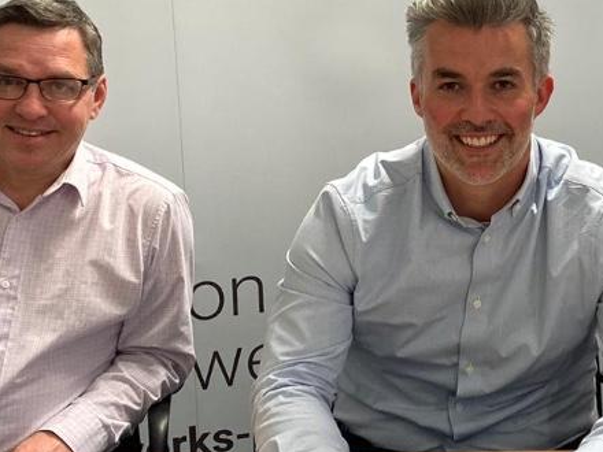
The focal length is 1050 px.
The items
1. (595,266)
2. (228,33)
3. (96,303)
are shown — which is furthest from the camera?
(228,33)

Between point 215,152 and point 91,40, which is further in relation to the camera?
point 215,152

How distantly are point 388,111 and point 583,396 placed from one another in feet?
3.39

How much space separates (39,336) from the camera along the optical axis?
2.36m

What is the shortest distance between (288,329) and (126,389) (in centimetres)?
54

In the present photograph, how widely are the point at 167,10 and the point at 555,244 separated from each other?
134 centimetres

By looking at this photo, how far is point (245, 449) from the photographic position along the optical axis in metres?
3.08

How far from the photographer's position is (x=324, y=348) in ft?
6.53

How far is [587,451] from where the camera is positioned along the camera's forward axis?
1596 millimetres

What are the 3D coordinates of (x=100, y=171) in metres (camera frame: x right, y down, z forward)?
(-0.44, -0.12, 2.49)

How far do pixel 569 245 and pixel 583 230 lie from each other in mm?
39

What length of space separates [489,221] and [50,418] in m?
1.06

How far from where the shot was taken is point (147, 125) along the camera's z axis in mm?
2915

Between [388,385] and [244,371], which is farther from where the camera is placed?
[244,371]

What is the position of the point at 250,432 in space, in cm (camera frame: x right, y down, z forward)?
(-14, 59, 306)

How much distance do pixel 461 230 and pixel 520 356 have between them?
0.90ft

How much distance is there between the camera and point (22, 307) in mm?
2377

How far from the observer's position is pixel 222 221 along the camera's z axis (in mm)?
2946

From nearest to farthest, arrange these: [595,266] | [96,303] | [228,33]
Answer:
1. [595,266]
2. [96,303]
3. [228,33]

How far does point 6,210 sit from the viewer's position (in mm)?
2419

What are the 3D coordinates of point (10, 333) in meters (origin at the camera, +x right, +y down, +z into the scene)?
(-0.61, 0.23, 2.36)

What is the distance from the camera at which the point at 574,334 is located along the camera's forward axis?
201cm

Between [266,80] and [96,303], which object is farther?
[266,80]
